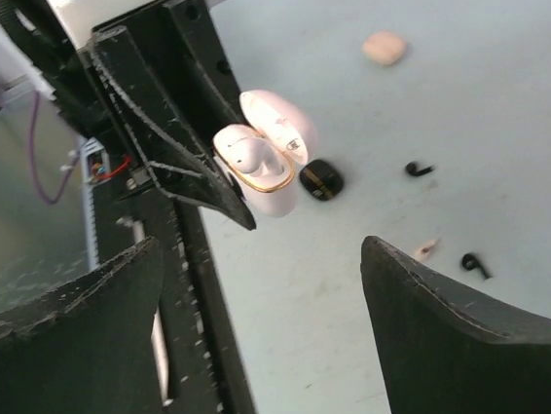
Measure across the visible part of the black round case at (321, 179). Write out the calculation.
Real span ≈ 4.2 cm
Edges: (309, 193), (334, 167)
Span in the image = sqrt((334 - 309)^2 + (193 - 167)^2) = 36 px
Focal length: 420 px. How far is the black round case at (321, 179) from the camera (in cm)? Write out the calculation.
Distance from the camera = focal length * real span / span in the image = 420 * 4.2 / 36 = 49.0 cm
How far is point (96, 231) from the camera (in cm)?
57.7
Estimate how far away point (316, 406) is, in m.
0.397
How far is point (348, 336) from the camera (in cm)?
41.9
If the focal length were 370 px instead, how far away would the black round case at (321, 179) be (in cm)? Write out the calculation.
Distance from the camera = focal length * real span / span in the image = 370 * 4.2 / 36 = 43.2 cm
